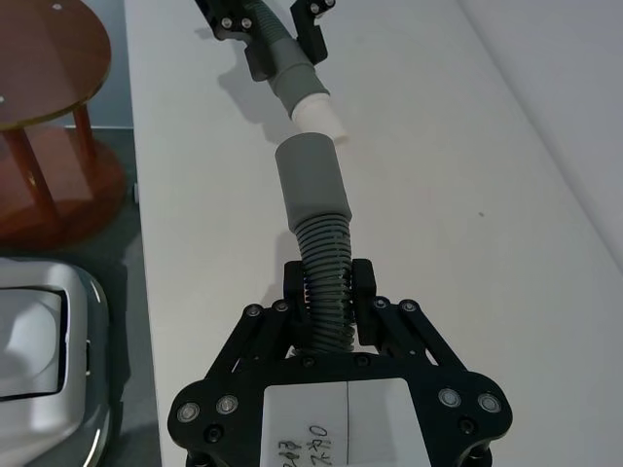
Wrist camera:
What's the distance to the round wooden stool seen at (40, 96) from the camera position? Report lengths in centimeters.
70.4cm
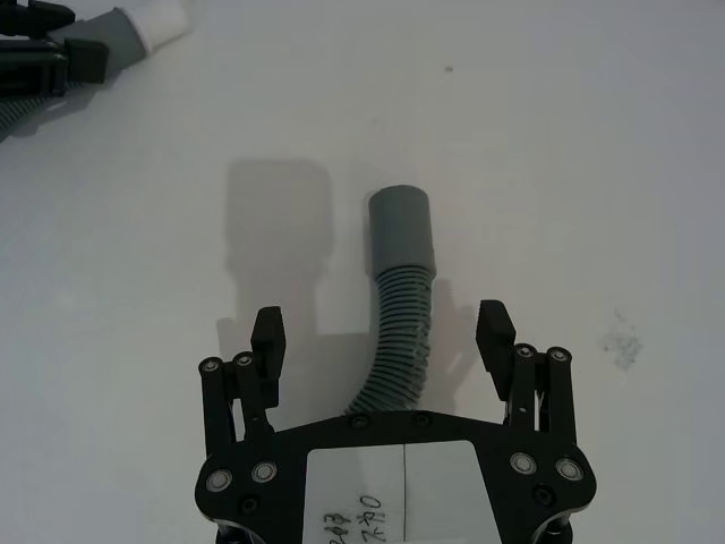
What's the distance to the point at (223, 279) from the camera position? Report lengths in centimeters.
21.6cm
